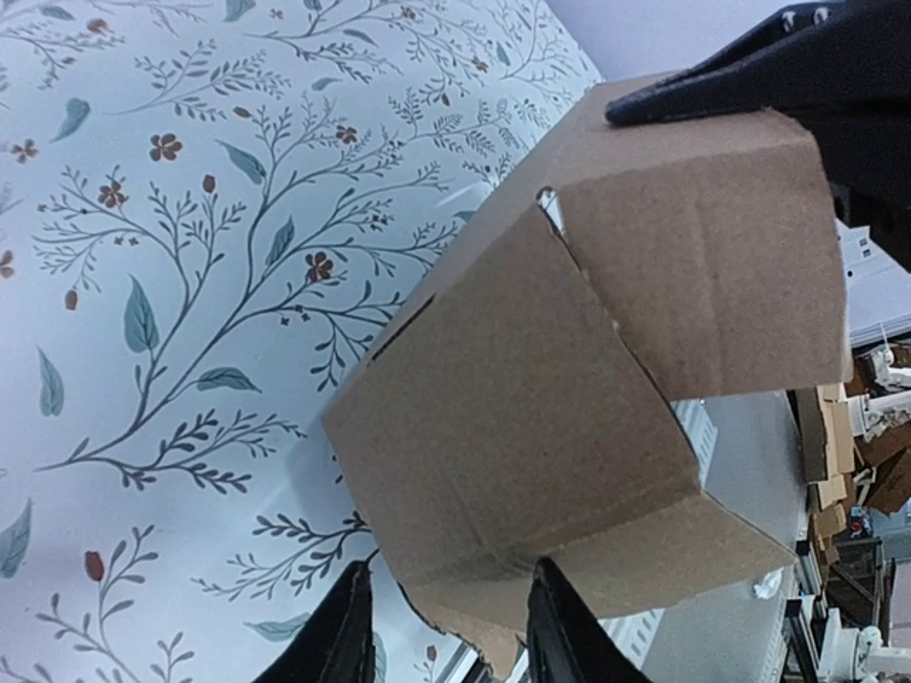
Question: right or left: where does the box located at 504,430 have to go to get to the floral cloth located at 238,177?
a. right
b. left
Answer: b

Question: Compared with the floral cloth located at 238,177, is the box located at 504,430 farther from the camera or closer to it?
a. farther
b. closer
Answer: b

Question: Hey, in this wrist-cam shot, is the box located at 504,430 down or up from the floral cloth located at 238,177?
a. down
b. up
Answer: a

